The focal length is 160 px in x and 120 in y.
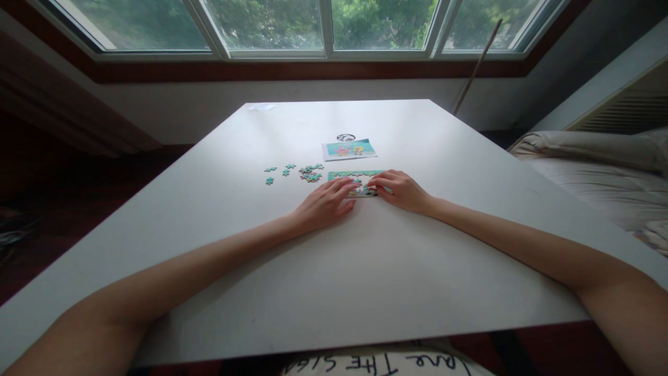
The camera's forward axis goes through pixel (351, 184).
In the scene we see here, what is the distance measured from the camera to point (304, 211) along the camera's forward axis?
0.259 meters

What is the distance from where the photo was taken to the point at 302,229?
9.81 inches

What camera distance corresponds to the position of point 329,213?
26.6cm

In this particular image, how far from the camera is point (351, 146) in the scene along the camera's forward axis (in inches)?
18.61

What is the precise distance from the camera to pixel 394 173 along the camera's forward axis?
306 millimetres

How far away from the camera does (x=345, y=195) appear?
0.282m

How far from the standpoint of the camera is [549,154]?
105.9cm

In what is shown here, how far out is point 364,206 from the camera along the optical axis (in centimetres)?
29.2

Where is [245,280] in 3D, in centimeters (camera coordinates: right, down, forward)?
(-14.6, 17.5, 22.1)

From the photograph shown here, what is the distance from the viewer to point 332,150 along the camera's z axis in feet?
1.513
